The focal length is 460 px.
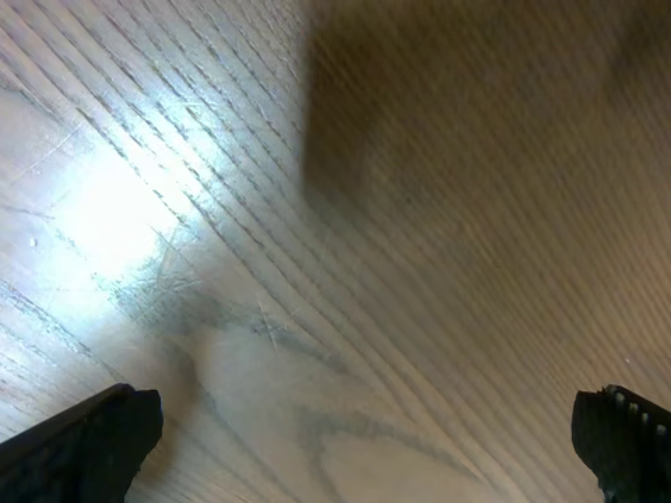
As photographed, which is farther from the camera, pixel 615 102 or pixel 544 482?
pixel 544 482

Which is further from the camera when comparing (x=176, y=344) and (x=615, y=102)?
(x=176, y=344)

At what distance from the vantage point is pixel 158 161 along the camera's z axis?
16.3 cm

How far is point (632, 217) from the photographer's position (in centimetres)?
17.1

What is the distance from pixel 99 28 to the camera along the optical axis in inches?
5.68

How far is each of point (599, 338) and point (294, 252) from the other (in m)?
0.143

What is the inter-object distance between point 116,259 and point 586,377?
214 mm

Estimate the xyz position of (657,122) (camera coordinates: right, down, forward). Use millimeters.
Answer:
(117, -47, 155)

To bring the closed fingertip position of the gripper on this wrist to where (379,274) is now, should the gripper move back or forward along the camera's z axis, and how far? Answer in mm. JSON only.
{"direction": "forward", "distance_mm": 88}

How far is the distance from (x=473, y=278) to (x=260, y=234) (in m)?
0.087

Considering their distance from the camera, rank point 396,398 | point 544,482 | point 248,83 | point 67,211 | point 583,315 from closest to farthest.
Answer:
1. point 248,83
2. point 67,211
3. point 583,315
4. point 396,398
5. point 544,482

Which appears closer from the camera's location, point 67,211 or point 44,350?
point 67,211

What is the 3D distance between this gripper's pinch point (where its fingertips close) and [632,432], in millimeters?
50

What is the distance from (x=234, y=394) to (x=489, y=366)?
0.118 metres

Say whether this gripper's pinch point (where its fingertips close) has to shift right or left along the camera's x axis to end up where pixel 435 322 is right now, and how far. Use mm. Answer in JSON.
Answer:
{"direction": "right", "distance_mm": 37}

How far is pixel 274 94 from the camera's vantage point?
152 millimetres

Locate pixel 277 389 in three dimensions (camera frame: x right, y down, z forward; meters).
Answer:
(-0.026, 0.063, 0.209)

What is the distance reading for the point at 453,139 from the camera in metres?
0.159

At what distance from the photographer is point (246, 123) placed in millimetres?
157

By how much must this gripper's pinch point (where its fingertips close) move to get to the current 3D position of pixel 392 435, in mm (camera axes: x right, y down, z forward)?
(22, 57, 128)

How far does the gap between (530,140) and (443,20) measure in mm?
52

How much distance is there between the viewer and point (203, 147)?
0.161 m

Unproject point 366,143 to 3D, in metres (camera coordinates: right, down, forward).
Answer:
(0.011, -0.038, 0.160)

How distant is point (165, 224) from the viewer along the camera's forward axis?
0.173m

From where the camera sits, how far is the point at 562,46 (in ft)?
0.475

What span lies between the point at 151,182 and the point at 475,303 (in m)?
0.135

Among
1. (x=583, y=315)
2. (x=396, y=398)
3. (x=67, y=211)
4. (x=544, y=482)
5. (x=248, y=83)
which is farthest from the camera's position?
(x=544, y=482)
